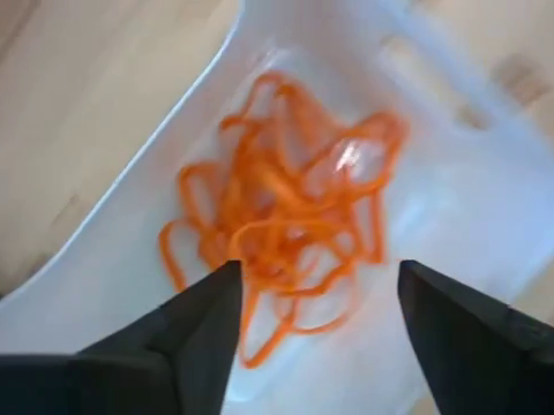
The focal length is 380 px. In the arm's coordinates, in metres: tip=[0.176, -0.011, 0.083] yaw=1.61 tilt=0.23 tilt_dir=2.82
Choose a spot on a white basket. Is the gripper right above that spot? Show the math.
White basket: pixel (481, 191)
Where the gripper would land: (296, 227)
Error right in the image ~ 0.108 m
Error up in the image ~ 0.016 m
Image right, in the arm's axes = (cos(yaw), sin(yaw)) = (cos(1.61), sin(1.61)) = (-0.039, 0.999)
Image up, in the arm's axes = (-sin(yaw), cos(yaw)) = (-0.999, -0.039)
Move = error right * image right + error up * image up = 0.108 * (-0.039, 0.999) + 0.016 * (-0.999, -0.039) = (-0.020, 0.107) m
Goal = tip + move = (0.176, -0.011) + (-0.020, 0.107) = (0.156, 0.096) m
Length of the move = sqrt((-0.020)**2 + 0.107**2) = 0.109 m
Lined up (within 0.02 m)? 0.109 >= 0.02, so no
